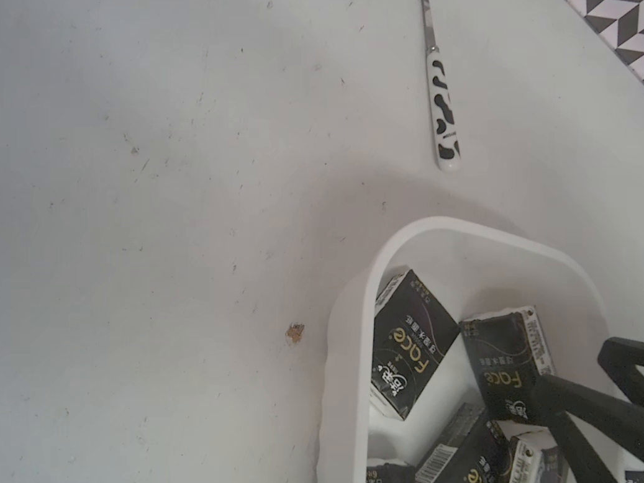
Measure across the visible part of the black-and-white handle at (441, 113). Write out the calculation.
Actual span ≈ 9.0 cm
Edges: (432, 49), (450, 170)
Apparent span = √((450 − 432)² + (170 − 49)²) = 122 px
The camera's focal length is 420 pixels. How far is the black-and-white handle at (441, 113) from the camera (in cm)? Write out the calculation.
Depth = focal length × actual span ÷ apparent span = 420 × 9.0 ÷ 122 = 31.0 cm
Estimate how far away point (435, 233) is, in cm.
21.2
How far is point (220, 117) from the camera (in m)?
0.233
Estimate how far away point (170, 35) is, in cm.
22.9
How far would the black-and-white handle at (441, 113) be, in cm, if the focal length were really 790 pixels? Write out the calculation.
Depth = focal length × actual span ÷ apparent span = 790 × 9.0 ÷ 122 = 58.3 cm
